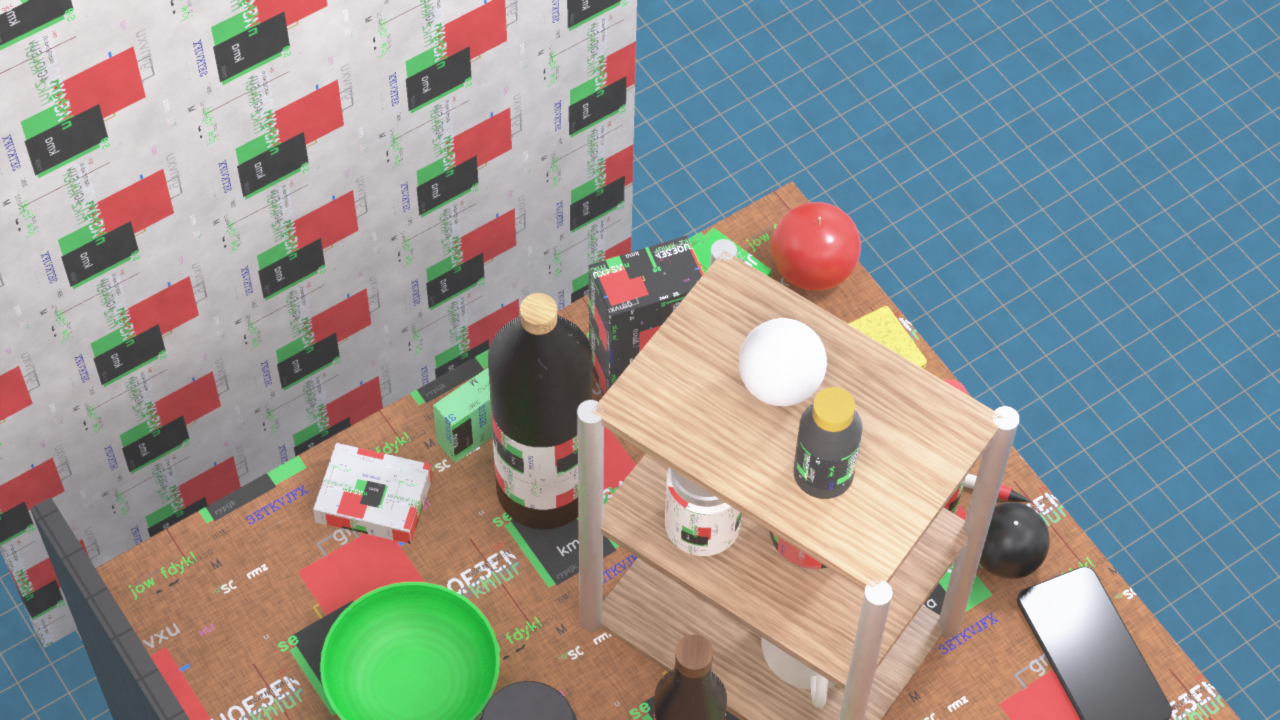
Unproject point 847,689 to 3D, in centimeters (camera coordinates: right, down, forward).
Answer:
(16.4, 26.1, 212.6)

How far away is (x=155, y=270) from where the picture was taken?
263.9 centimetres

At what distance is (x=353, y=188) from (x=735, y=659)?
0.690 m

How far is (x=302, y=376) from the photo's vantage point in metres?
2.964

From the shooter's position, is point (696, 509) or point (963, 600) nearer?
point (696, 509)

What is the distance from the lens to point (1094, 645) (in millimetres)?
2371

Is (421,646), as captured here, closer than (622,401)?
No

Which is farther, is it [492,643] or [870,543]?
[492,643]

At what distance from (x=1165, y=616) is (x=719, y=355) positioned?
4.019 feet

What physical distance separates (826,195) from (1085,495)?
1.706ft

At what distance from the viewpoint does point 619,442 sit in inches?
97.51

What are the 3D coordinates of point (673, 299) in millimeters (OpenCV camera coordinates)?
(29, -53, 2361)

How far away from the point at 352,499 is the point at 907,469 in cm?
59.8

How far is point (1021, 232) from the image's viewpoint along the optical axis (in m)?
3.400

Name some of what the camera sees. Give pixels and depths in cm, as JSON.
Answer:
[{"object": "phone", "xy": [1092, 649], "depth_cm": 236.9}, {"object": "box", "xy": [373, 493], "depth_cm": 241.6}]

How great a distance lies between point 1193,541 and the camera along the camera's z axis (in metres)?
3.183

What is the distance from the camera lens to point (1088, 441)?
3.249m

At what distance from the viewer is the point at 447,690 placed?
2345 millimetres
